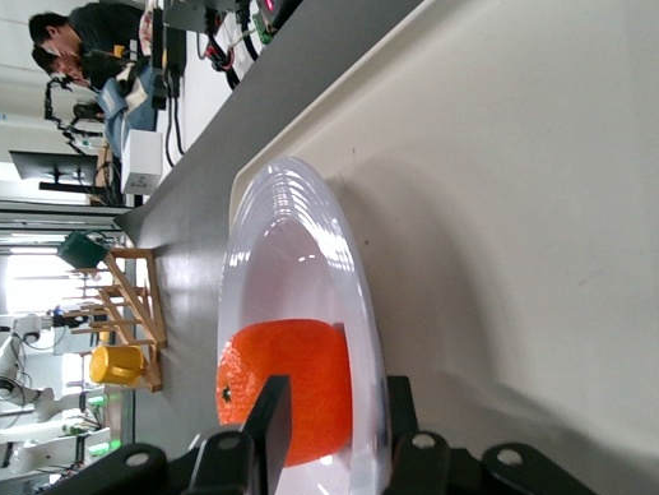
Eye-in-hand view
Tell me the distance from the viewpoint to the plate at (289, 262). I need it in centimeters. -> 28.0 centimeters.
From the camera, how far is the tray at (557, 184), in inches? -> 5.5 inches.
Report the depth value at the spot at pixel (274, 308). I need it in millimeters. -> 301 millimeters.
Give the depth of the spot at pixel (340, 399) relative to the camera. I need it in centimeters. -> 21.1 centimeters.
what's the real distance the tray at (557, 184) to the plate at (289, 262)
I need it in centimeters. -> 16.8 centimeters.
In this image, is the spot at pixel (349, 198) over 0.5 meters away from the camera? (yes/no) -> No.
